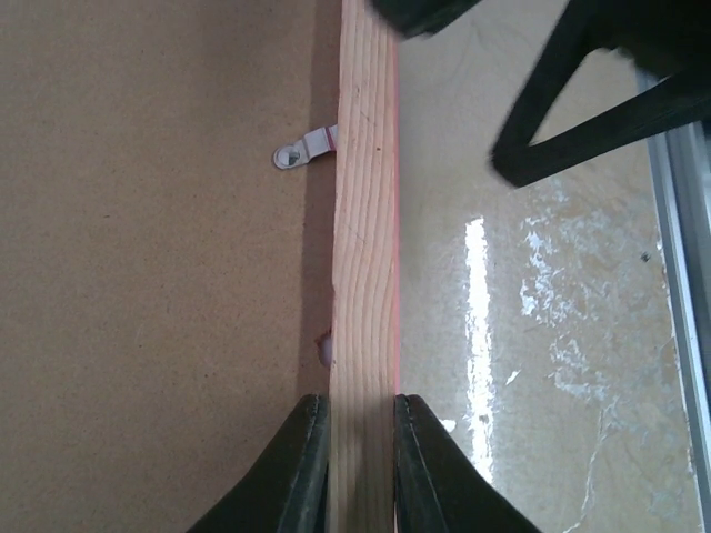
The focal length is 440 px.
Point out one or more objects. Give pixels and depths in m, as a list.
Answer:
- bare wood rail (364,278): 0.104 m
- backing board (156,278): 0.210 m
- small metal turn clip (300,150): 0.239 m

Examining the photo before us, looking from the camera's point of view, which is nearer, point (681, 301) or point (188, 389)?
point (188, 389)

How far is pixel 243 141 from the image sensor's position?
234 mm

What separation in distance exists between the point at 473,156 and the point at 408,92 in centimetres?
5.6

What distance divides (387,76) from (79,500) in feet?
0.677

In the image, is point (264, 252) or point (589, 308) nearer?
point (264, 252)

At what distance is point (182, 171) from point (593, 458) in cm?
26.7

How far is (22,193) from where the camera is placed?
0.680 feet

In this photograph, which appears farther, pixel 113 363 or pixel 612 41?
pixel 113 363

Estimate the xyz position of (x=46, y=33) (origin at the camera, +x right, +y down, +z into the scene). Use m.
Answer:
(-0.165, -0.124, 0.228)

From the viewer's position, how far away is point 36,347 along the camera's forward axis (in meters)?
0.193

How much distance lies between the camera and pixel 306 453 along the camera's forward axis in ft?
0.225

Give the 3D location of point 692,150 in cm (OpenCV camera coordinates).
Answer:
(23.5, -8.2, 30.0)

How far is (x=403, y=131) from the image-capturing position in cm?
25.8

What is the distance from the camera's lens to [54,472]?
183 millimetres

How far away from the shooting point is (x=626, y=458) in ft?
0.775

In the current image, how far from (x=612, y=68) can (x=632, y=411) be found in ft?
0.758

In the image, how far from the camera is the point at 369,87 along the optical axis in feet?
0.380
